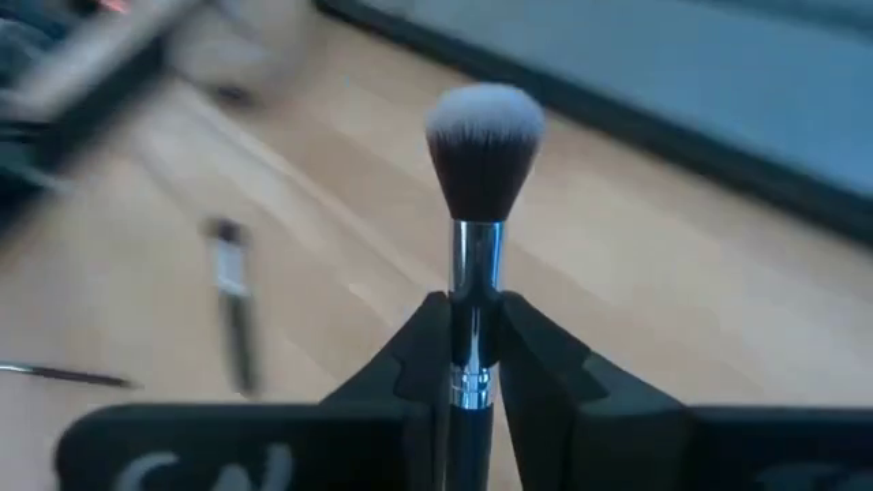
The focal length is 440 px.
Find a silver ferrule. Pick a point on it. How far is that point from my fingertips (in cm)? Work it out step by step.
Where the fingertips would meet: pixel (479, 323), depth ≈ 10.9 cm
Silver ferrule: pixel (478, 237), depth ≈ 9.4 cm
Forward = object depth - fingertip depth = 9.4 - 10.9 = -1.5 cm
Right of the fingertips ≈ -0.2 cm
Down from the fingertips ≈ -2.1 cm
Straight-line distance = √(forward² + right² + down²) = √((-1.5)² + (-0.2)² + (-2.1)²) = 2.6 cm
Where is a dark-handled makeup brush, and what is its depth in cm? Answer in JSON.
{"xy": [486, 123], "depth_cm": 8.7}
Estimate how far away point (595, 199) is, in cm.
32.0
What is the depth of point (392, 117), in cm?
36.6
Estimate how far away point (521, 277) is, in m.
0.31
